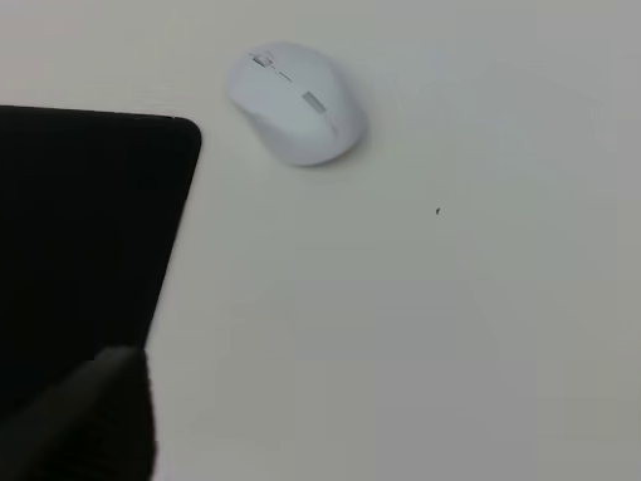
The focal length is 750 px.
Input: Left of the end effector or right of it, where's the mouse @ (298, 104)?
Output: left
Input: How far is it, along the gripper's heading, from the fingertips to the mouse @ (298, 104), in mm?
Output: 322 mm
